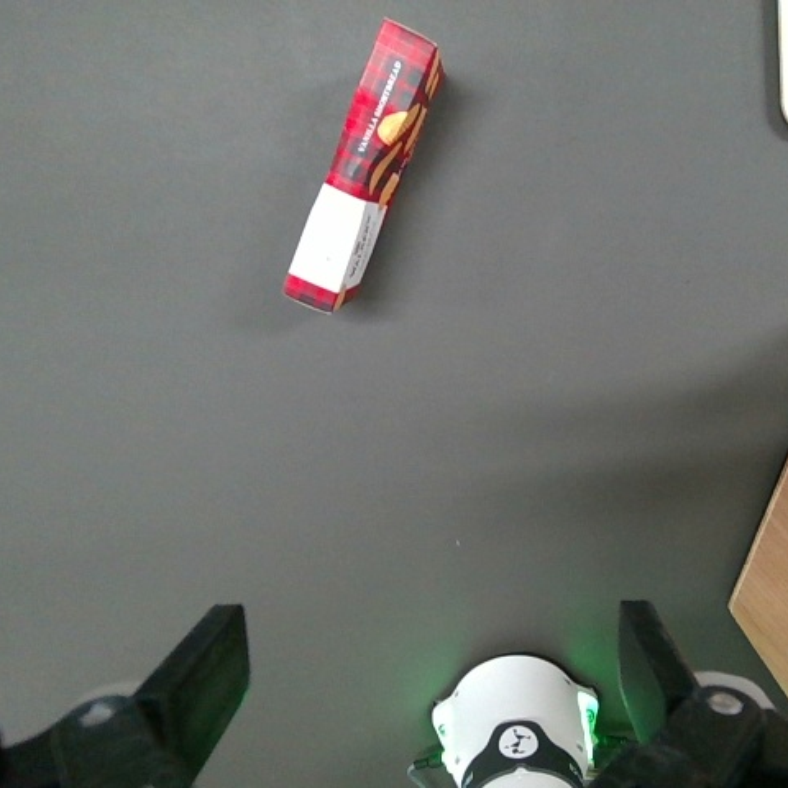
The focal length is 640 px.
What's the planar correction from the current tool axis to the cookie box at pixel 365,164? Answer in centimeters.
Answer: The in-plane displacement from the gripper axis to the cookie box at pixel 365,164 amounts to 6.7 centimeters left and 17.3 centimeters up.
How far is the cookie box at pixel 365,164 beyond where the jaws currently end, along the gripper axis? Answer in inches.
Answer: 13.2 inches forward.
